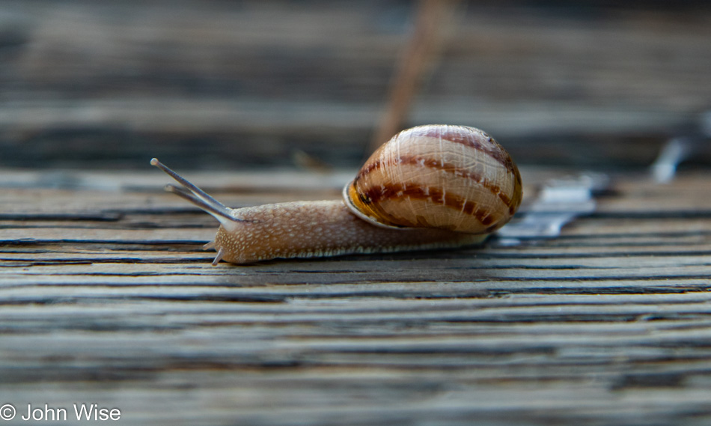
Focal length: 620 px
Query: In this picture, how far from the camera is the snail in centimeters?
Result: 8.0
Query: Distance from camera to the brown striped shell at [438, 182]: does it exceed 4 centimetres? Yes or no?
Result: yes
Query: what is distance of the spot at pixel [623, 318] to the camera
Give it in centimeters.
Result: 6.3
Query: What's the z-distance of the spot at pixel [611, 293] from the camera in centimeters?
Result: 6.7
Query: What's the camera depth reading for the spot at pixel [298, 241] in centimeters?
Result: 7.7
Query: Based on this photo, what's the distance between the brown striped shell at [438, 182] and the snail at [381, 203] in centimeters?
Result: 0.8
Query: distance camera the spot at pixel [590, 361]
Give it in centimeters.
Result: 5.8
